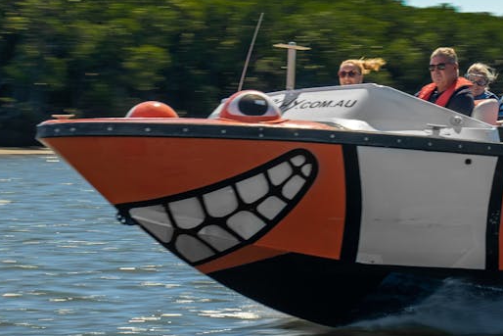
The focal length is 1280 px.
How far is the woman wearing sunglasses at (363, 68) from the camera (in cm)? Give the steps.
Edge pixels: (339, 67), (385, 64)
True size ≈ 36.2 cm
Apparent size = sqrt((385 - 339)^2 + (67 - 64)^2) = 46 px
Distance from the camera = focal length * true size / apparent size = 1280 * 36.2 / 46 = 1007.3 cm
